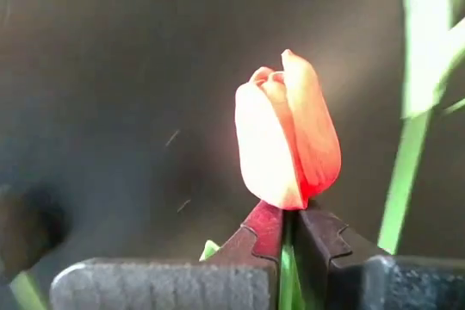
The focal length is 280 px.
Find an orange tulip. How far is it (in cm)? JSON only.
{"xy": [289, 149], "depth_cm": 7.3}
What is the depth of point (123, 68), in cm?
16.7
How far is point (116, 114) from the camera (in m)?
0.17
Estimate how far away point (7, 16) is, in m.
0.15
